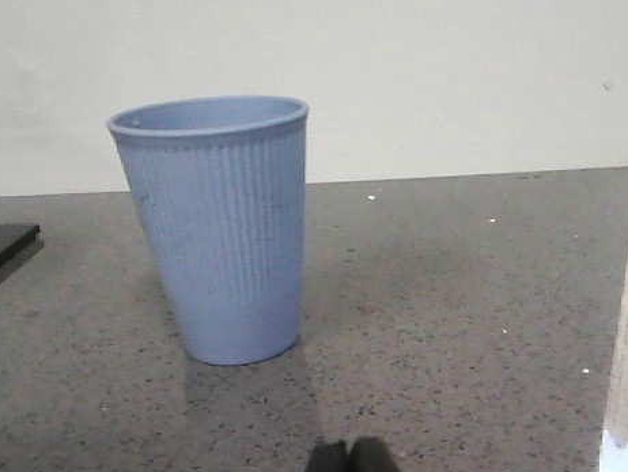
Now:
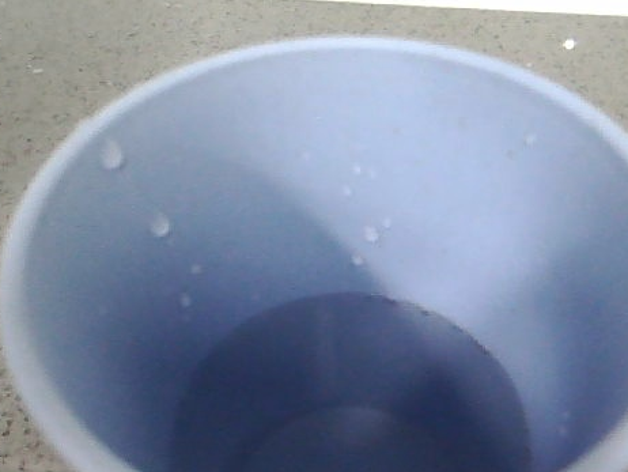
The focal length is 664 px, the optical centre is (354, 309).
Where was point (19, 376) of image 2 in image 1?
[116, 128]
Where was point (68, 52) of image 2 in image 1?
[86, 213]
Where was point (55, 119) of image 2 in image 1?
[80, 236]
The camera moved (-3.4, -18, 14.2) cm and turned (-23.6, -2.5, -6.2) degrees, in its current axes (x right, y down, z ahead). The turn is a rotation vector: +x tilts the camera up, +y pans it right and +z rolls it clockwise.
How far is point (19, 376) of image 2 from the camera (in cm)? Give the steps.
Match in image 1: (116, 128)
Lens distortion: small
With the camera's turn undone = (116, 128) rotated by (23.6, 2.5, 6.2) degrees = (137, -251)
Shift in y = -251 - 376 = -627 px
Pixels from centre = -251 - 309 = -560 px
Depth = (focal length · move down - pixels from centre · move ahead) / shift = (664 · (-18) - (-560) · 14.2) / (-627) = (-11952 - (-7952)) / (-627) = -4000 / (-627) = 6.4 cm
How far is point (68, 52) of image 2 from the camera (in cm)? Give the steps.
Match in image 1: (86, 213)
Lens distortion: small
With the camera's turn undone = (86, 213) rotated by (23.6, 2.5, 6.2) degrees = (106, -132)
Shift in y = -132 - 52 = -184 px
Pixels from centre = -132 - 309 = -441 px
Depth = (focal length · move down - pixels from centre · move ahead) / shift = (664 · (-18) - (-441) · 14.2) / (-184) = (-11952 - (-6262.2)) / (-184) = -5689.8 / (-184) = 30.9 cm
